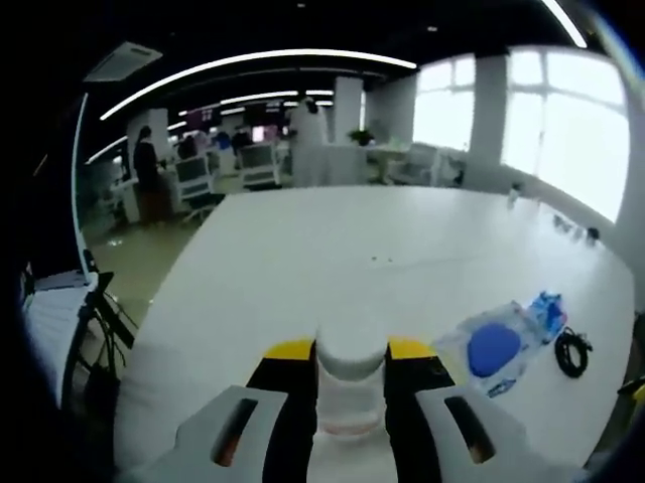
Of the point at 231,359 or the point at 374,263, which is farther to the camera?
the point at 374,263

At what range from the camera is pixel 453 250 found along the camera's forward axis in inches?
19.54

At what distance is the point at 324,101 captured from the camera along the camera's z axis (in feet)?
15.503

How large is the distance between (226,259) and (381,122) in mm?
5898

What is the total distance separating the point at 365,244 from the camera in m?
0.507

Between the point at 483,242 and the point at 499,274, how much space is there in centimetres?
16.0

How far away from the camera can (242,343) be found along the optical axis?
0.259 metres

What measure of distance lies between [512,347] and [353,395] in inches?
11.74

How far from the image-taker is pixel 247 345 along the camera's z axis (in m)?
0.257

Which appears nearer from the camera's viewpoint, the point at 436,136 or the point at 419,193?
the point at 419,193

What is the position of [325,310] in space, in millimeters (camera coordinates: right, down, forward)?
(-30, 98, 328)

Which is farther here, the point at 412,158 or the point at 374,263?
the point at 412,158

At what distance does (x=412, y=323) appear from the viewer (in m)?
0.306

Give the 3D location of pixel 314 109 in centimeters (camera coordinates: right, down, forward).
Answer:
(-32.1, -151.4, 196.9)

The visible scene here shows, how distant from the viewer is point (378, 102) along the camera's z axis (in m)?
4.927

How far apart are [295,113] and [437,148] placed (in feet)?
6.226

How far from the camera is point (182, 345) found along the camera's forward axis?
0.231 m

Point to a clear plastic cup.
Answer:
(351, 387)
